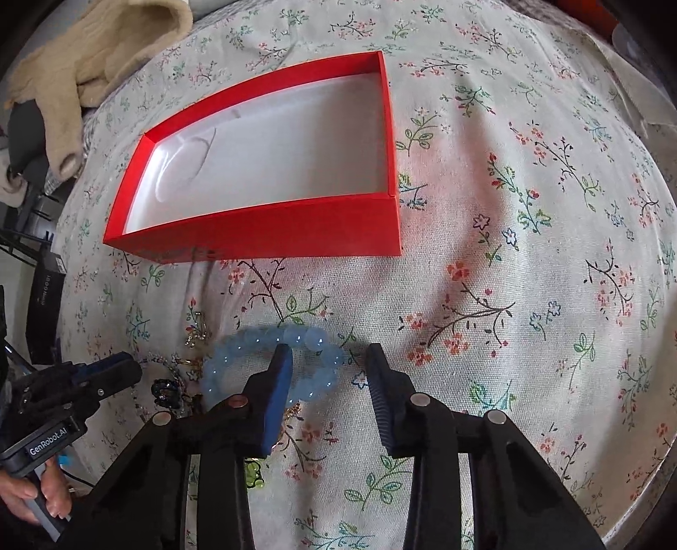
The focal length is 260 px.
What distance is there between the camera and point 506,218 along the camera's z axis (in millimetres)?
110

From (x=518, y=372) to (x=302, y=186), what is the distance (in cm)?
13.4

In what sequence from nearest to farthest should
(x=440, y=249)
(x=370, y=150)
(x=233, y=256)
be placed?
1. (x=370, y=150)
2. (x=440, y=249)
3. (x=233, y=256)

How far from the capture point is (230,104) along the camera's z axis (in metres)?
0.125

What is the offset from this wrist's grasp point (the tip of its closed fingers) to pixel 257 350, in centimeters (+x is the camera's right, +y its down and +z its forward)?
(-4.0, -0.3, 0.2)

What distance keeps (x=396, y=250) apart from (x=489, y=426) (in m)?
0.085

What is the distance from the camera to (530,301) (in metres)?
0.103

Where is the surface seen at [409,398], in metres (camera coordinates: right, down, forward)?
(0.026, 0.037, 0.078)

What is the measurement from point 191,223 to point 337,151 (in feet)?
0.226

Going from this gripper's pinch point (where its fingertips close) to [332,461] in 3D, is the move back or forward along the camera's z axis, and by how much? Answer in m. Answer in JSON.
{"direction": "back", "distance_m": 0.019}

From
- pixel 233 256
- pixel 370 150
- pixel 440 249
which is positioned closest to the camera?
pixel 370 150

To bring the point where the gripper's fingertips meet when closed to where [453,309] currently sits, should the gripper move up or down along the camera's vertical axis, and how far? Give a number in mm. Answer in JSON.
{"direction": "up", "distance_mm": 26}

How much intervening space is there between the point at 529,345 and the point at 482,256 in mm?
52

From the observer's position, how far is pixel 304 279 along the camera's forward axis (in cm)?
13.5

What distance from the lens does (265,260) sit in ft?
0.479

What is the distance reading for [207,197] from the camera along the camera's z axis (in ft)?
0.403

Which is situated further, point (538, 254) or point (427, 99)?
point (427, 99)

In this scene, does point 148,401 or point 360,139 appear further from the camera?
point 148,401

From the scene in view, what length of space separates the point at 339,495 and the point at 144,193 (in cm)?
22.8

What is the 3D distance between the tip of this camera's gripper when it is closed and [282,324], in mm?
31

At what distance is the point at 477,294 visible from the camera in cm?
11.0

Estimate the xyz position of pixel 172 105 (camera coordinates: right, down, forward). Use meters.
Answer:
(-0.229, -0.262, 0.256)

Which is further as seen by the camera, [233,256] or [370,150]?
[233,256]

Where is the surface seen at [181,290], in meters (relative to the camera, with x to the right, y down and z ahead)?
(-0.108, 0.003, 0.167)

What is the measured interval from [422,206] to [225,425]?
13.4 cm

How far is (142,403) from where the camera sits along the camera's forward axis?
0.154 metres

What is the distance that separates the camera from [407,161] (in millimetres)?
137
